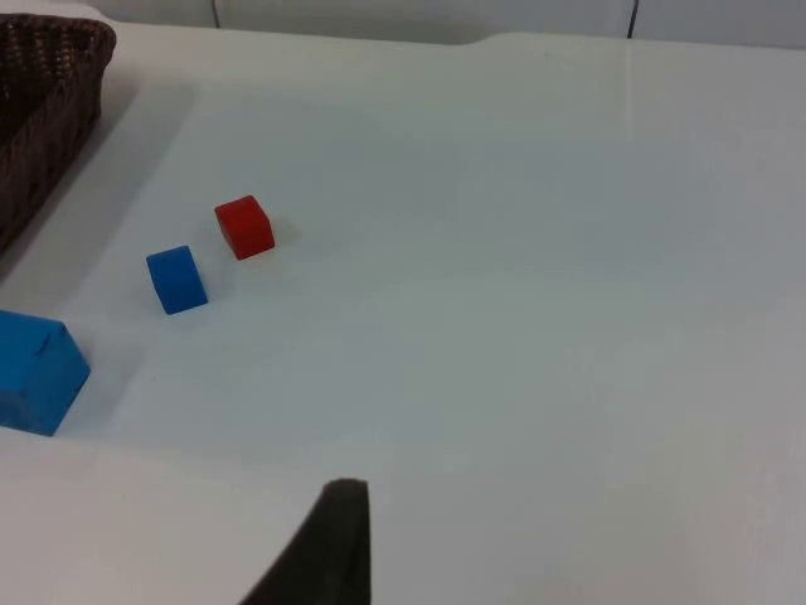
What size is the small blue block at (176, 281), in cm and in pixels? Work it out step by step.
True span ≈ 4.0 cm
Endpoints: (167, 251), (186, 310)
Span in pixels = √((186 - 167)² + (310 - 251)²) = 62 px
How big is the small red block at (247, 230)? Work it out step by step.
True span ≈ 3.9 cm
Endpoints: (236, 201), (256, 254)
Span in pixels = √((256 - 236)² + (254 - 201)²) = 57 px
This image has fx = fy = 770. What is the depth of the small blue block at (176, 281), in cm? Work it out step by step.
Distance from the camera = focal length · true span / span in pixels = 770 · 4.0 / 62 = 49.7 cm
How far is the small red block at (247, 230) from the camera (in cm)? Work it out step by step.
Distance from the camera = focal length · true span / span in pixels = 770 · 3.9 / 57 = 52.7 cm
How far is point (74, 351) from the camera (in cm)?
46.2
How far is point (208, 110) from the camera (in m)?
0.66
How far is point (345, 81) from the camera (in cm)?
68.2
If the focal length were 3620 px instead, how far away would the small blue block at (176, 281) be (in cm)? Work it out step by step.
Distance from the camera = focal length · true span / span in pixels = 3620 · 4.0 / 62 = 233.5 cm
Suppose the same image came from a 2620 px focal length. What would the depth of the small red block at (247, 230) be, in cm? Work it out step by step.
Distance from the camera = focal length · true span / span in pixels = 2620 · 3.9 / 57 = 179.3 cm
